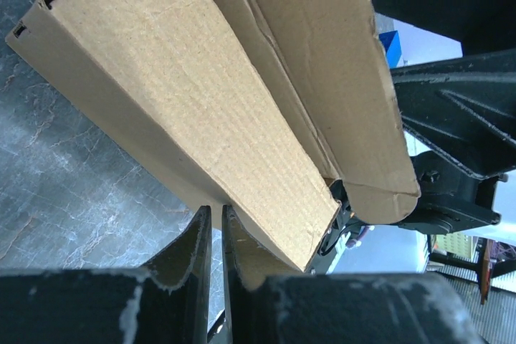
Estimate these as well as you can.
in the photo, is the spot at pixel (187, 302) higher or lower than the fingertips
lower
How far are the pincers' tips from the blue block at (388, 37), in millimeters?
~414 millimeters
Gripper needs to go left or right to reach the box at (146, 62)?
left
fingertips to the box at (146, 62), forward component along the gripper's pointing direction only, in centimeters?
~1.0 centimeters
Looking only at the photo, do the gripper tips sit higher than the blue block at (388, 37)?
no
